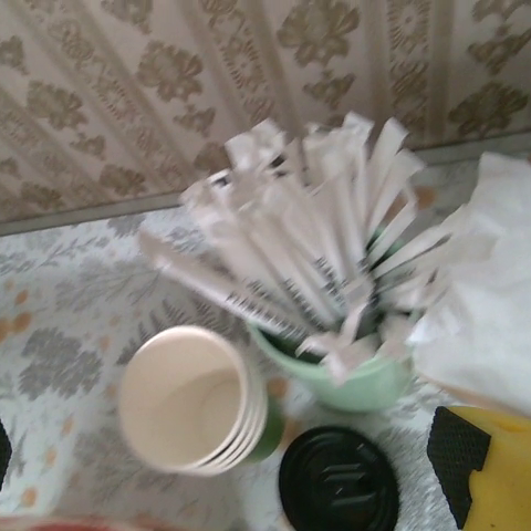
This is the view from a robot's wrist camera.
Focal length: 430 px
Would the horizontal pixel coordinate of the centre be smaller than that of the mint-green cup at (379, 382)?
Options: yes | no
yes
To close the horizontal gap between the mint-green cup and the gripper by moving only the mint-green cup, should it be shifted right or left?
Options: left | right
left
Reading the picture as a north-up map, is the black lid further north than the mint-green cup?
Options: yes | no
no
